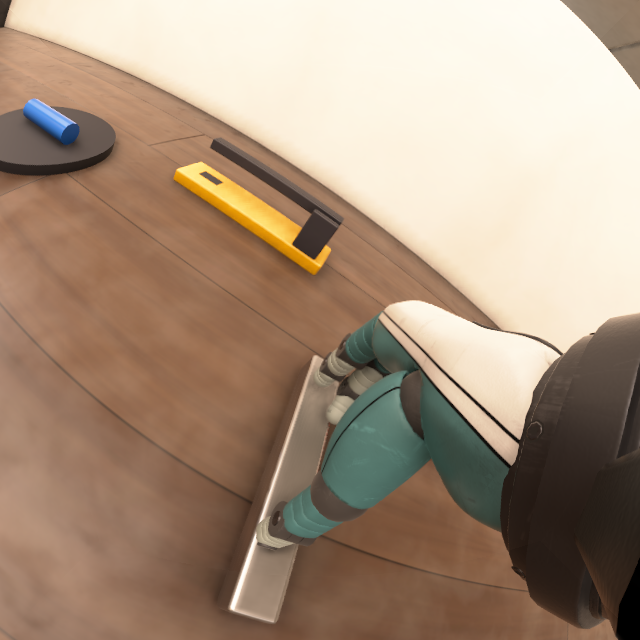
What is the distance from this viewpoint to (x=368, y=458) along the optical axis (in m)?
0.086

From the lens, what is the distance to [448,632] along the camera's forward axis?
150 millimetres

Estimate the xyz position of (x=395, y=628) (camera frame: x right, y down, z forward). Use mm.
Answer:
(49, 202, 142)

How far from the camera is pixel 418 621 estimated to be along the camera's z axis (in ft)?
0.494

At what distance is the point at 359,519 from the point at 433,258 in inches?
19.98

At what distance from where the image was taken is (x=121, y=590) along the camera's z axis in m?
0.094

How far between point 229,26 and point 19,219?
0.527m

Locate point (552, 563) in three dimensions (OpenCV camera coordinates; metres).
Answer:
(0.034, 0.036, 0.029)

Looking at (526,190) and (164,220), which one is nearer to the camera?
(164,220)

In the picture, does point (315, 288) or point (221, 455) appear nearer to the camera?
point (221, 455)

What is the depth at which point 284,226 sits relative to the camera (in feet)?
1.159

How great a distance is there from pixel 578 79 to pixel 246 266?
2.034 ft

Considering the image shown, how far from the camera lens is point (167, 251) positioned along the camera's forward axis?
0.828 ft

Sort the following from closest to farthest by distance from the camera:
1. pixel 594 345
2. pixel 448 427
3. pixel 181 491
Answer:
1. pixel 594 345
2. pixel 448 427
3. pixel 181 491

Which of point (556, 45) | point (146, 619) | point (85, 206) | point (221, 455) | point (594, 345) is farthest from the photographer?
point (556, 45)

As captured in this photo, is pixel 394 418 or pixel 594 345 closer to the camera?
pixel 594 345

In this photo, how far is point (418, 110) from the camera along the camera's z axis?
44.7 centimetres

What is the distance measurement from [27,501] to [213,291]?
0.202 metres

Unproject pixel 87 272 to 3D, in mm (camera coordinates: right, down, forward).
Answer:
(-168, -34, 193)

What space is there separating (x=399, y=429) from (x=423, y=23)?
1.951 ft

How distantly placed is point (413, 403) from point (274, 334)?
19.0 centimetres

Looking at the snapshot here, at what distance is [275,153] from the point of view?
55.1 centimetres

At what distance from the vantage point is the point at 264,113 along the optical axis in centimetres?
50.9
